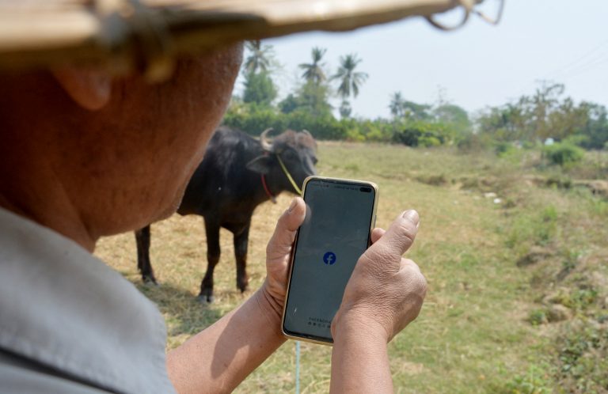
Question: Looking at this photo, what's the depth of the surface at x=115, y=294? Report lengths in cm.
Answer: 55.7 cm

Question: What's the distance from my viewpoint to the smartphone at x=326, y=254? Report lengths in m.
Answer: 0.758 m

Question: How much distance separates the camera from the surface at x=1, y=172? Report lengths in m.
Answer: 0.542 m

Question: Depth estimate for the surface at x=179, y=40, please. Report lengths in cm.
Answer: 48.0 cm

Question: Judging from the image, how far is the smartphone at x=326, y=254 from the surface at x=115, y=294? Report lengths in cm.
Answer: 25.3 cm

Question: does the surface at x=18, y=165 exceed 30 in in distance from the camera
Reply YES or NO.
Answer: NO

